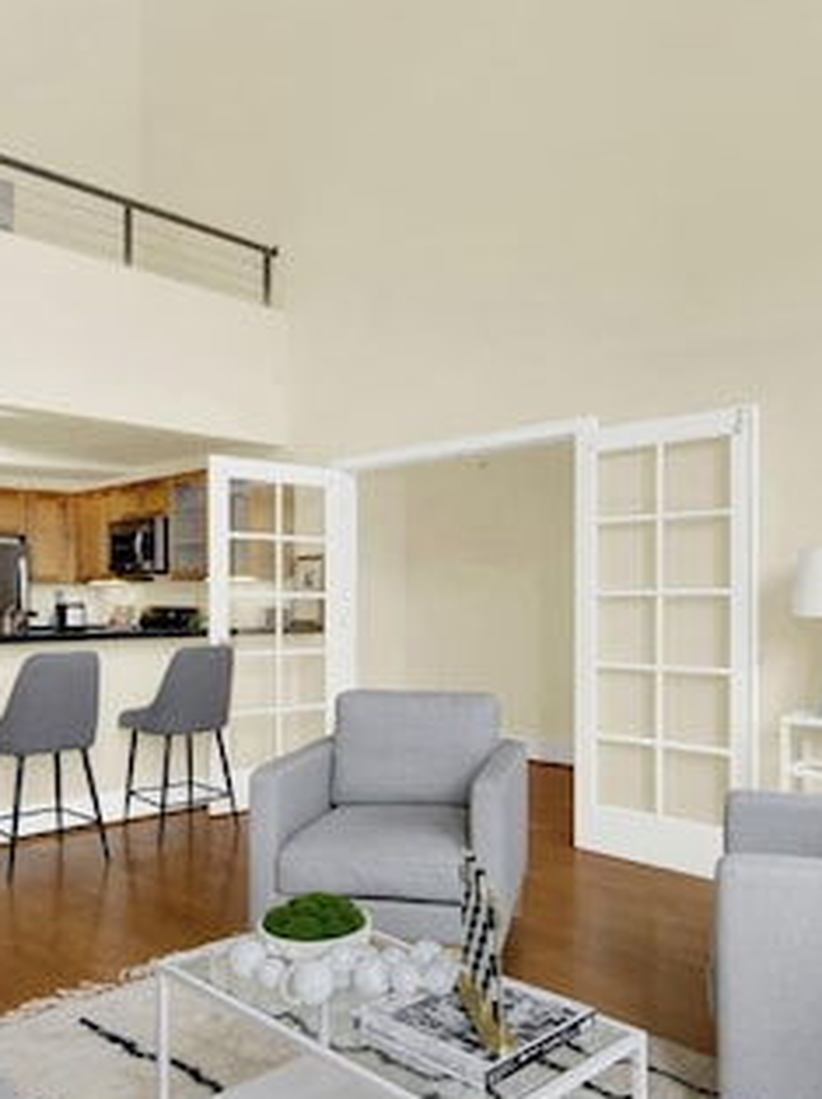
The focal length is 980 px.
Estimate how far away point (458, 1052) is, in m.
1.667
